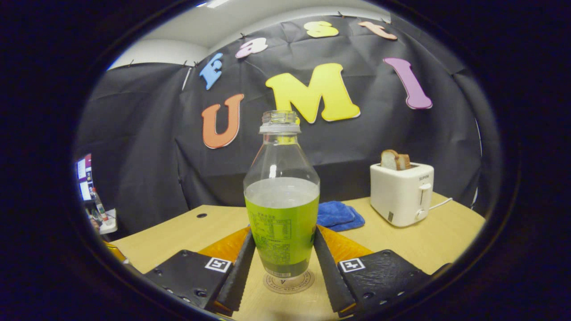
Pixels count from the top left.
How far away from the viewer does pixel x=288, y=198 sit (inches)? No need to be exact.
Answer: I'd estimate 4 in.
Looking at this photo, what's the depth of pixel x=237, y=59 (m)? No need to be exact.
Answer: It's 0.69 m away.
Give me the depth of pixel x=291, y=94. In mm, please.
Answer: It's roughly 559 mm from the lens.
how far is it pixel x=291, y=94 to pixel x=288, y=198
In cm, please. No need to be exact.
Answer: It comes to 59 cm.
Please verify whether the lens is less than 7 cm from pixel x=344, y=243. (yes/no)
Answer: no
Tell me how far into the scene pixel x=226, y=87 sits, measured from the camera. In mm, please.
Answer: Somewhere near 716 mm.
